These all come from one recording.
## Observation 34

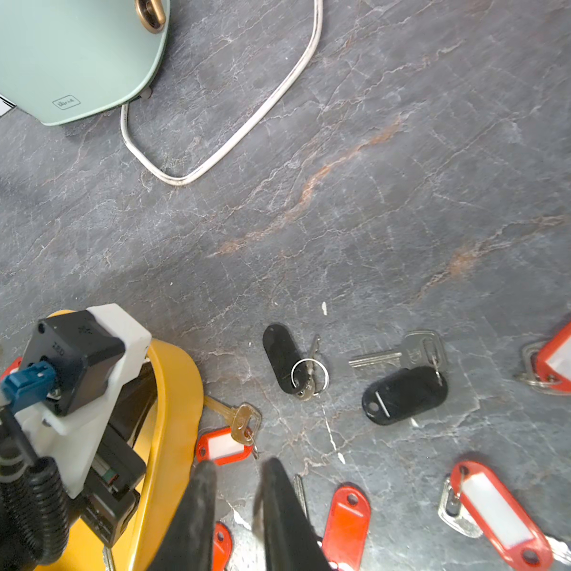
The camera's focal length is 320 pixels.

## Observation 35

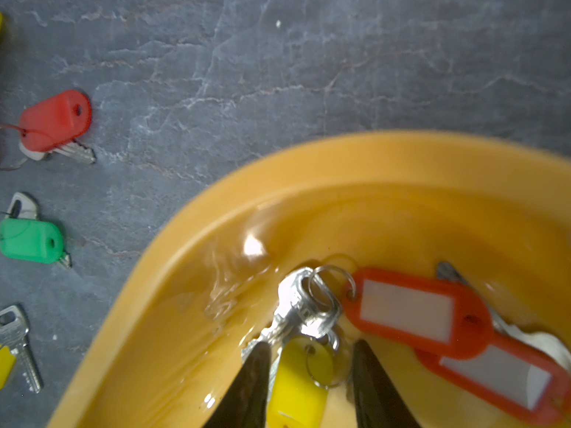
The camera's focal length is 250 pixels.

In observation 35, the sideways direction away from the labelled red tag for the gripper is right.
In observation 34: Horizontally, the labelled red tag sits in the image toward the right.
